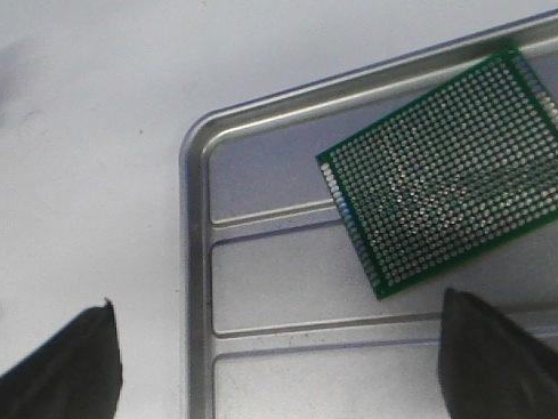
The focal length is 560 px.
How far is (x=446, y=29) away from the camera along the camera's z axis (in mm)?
211

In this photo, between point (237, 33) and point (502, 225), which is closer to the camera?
point (502, 225)

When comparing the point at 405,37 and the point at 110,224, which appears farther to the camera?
the point at 110,224

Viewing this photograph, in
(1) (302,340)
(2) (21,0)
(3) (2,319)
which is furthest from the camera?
(2) (21,0)

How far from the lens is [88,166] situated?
0.277 m

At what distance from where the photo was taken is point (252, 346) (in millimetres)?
213

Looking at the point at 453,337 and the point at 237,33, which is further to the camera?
the point at 237,33

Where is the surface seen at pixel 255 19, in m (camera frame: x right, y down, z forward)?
(-0.011, -0.086, 0.252)

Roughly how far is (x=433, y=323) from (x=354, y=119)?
0.081 meters

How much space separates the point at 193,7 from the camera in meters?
0.271

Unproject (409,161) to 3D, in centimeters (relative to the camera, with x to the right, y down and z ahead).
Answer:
(4.7, -1.7, 20.2)

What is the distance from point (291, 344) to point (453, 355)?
0.339ft

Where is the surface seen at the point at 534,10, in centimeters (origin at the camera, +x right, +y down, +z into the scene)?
(9.0, -7.0, 19.8)

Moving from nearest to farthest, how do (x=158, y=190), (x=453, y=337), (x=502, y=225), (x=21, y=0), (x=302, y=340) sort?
(x=453, y=337), (x=502, y=225), (x=302, y=340), (x=158, y=190), (x=21, y=0)

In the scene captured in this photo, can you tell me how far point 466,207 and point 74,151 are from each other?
193mm

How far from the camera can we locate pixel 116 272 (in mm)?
254

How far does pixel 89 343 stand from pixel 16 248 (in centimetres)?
21.2

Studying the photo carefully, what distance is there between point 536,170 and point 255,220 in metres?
0.103

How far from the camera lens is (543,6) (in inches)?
7.77

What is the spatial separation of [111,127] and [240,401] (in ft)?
0.481

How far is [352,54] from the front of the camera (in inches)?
8.92

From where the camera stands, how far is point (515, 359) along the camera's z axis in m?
0.088

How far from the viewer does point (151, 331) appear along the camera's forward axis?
9.38 inches
